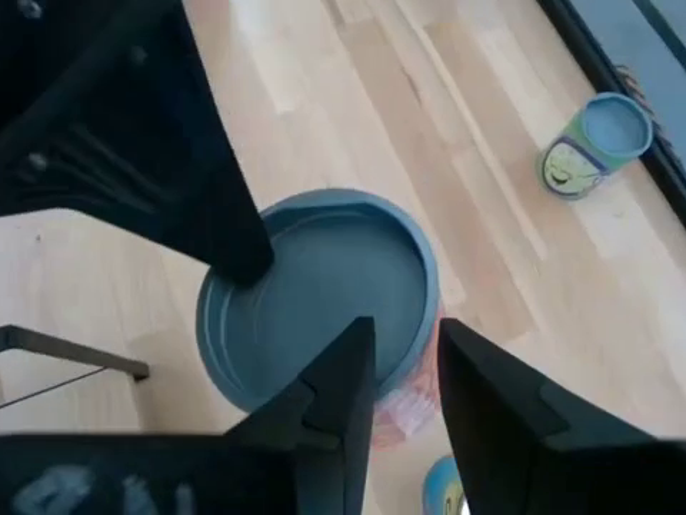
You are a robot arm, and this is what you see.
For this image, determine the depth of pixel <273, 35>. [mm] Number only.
485

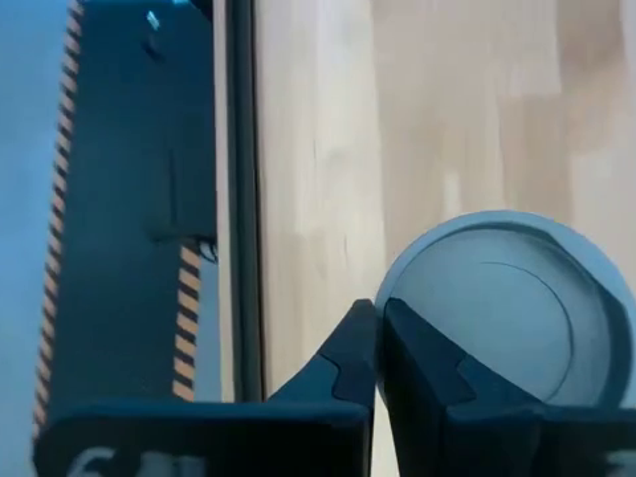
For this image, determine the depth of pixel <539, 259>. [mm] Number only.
110

